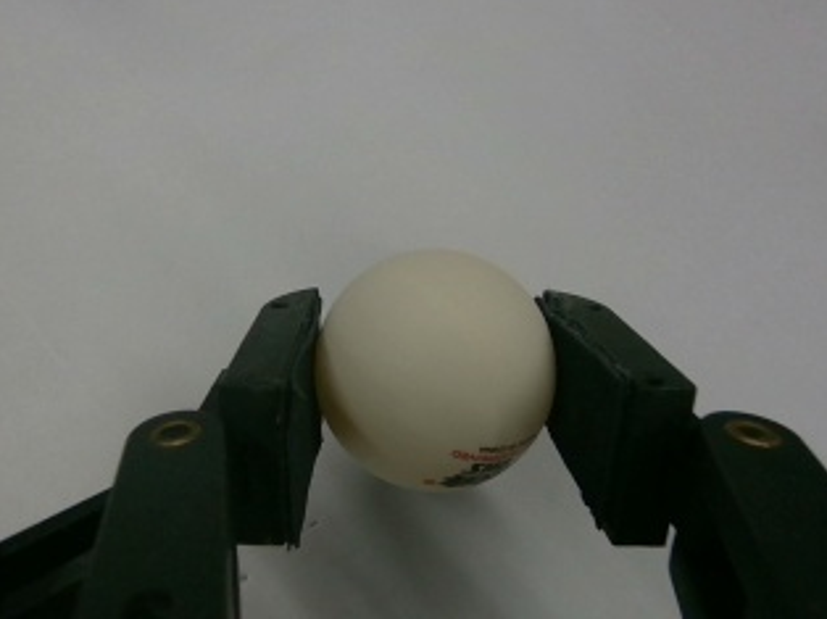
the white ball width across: 1.4 inches.
